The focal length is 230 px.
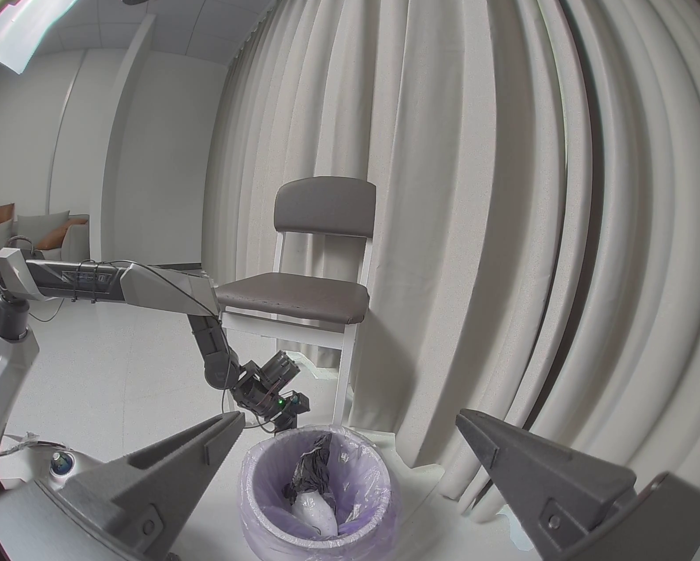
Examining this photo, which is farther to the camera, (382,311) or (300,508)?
(382,311)

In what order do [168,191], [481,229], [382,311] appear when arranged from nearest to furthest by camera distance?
1. [481,229]
2. [382,311]
3. [168,191]

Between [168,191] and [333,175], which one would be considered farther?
[168,191]

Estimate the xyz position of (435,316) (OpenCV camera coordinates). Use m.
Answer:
(0.208, 0.085, 0.527)

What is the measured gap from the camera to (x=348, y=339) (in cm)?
48.3

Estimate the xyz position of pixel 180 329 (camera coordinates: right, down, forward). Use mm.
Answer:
(-990, 270, 1117)

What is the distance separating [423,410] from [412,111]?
721 mm

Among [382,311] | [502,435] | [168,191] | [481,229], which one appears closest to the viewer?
[502,435]

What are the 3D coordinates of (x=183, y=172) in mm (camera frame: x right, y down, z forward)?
(-2087, -1403, 2352)

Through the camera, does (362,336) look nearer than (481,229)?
No

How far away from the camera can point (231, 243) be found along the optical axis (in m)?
1.547

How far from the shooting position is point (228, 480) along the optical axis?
40.0 cm

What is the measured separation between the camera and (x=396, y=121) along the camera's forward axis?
48.6cm

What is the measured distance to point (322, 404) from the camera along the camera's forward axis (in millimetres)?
755

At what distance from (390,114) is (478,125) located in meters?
0.308

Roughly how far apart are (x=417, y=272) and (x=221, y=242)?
1.800 m

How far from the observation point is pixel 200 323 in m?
0.320

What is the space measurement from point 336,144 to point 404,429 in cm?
97.6

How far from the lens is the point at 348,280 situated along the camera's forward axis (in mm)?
887

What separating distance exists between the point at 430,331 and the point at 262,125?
1.389m

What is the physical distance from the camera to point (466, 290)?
417 millimetres

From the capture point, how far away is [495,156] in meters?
0.350

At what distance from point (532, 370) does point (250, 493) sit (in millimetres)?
485
